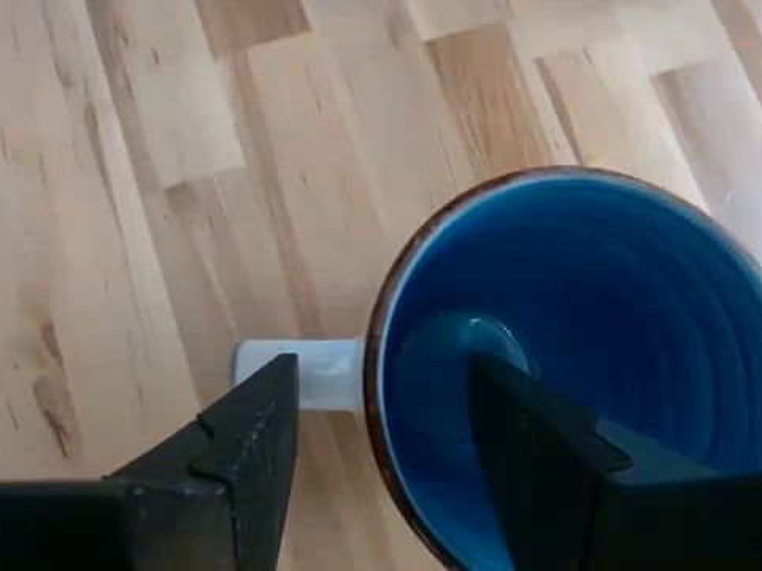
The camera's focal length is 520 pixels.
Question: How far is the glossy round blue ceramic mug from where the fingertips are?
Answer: That's about 68 mm.

